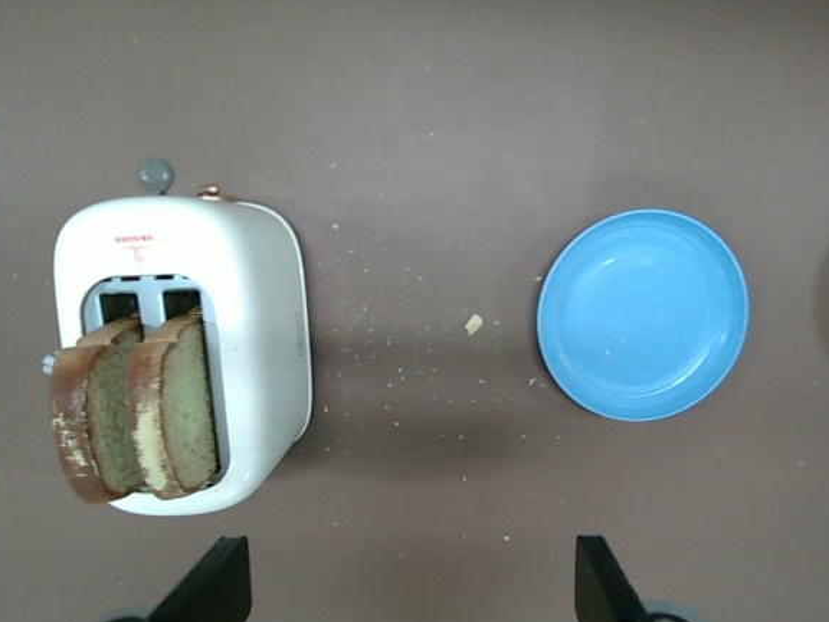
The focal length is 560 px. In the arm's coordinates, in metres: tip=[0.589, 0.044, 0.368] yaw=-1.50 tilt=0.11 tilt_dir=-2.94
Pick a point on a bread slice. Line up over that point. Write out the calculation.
Bread slice: at (91, 424)
Going straight down, the gripper lands at: (432, 325)
Gap right in the picture ≈ -0.190 m
Gap up in the picture ≈ -0.013 m
Picture right, in the arm's axes = (cos(yaw), sin(yaw)) = (cos(-1.50), sin(-1.50)) = (0.071, -0.997)
Picture up, in the arm's axes = (-sin(yaw), cos(yaw)) = (0.997, 0.071)
Move = gap right × picture right + gap up × picture up = -0.190 × (0.071, -0.997) + (-0.013) × (0.997, 0.071) = (-0.026, 0.189) m
New position = tip + move = (0.589, 0.044) + (-0.026, 0.189) = (0.563, 0.233) m
Length of the move = √((-0.026)² + 0.189²) = 0.191 m
Lined up to begin with (within 0.02 m)? 0.191 ≥ 0.02, so no
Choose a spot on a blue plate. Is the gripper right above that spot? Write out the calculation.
Blue plate: at (644, 298)
Going straight down, the gripper lands at: (432, 325)
Gap right in the picture ≈ 0.201 m
Gap up in the picture ≈ 0.021 m
Picture right, in the arm's axes = (cos(yaw), sin(yaw)) = (cos(-1.50), sin(-1.50)) = (0.071, -0.997)
Picture up, in the arm's axes = (-sin(yaw), cos(yaw)) = (0.997, 0.071)
Move = gap right × picture right + gap up × picture up = 0.201 × (0.071, -0.997) + 0.021 × (0.997, 0.071) = (0.035, -0.199) m
New position = tip + move = (0.589, 0.044) + (0.035, -0.199) = (0.624, -0.155) m
Length of the move = √(0.035² + (-0.199)²) = 0.202 m
Lined up (within 0.02 m)? 0.202 ≥ 0.02, so no
